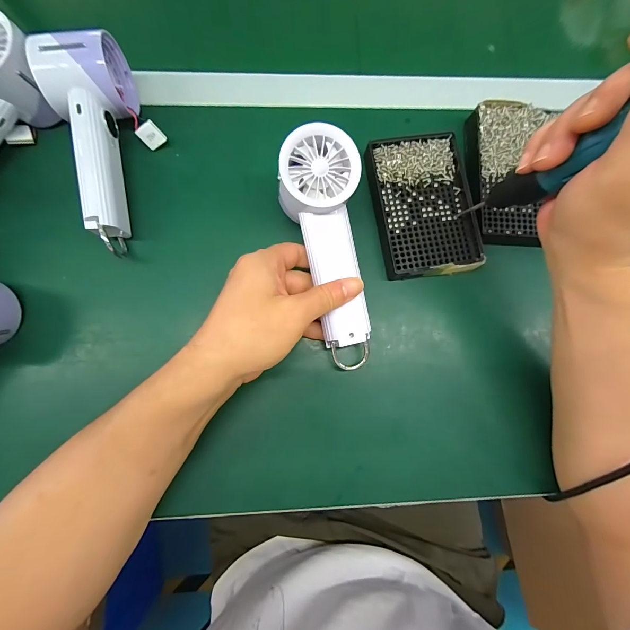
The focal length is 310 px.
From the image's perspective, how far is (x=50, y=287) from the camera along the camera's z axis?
28.0 cm

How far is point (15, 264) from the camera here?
11.04 inches

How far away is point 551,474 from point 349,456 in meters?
0.184

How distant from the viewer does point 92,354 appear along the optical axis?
10.92 inches

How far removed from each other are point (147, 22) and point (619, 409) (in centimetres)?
124.8

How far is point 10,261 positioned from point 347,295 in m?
0.307

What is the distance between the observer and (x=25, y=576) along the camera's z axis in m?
0.189

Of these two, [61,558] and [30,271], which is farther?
[30,271]

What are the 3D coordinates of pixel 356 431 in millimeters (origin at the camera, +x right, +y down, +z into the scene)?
(38, 108, 283)

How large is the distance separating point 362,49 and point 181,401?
1.310 m

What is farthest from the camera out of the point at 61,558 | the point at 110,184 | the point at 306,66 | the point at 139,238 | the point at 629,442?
the point at 306,66

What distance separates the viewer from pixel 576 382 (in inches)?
9.21

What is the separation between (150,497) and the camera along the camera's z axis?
0.726 ft

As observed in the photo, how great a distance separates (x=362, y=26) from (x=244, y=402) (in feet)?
4.181

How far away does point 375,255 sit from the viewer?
31.5cm

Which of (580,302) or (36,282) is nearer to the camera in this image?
(580,302)

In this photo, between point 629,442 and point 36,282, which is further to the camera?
point 36,282

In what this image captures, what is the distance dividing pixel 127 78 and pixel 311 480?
0.424 m

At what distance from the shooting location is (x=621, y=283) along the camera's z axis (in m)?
0.191

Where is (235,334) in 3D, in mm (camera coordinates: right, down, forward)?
(-51, 13, 198)

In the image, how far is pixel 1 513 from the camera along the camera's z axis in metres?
0.200

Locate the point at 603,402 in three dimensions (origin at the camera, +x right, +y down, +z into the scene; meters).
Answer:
(0.209, 0.063, 0.223)

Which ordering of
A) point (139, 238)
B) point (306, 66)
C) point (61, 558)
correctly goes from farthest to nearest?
point (306, 66), point (139, 238), point (61, 558)
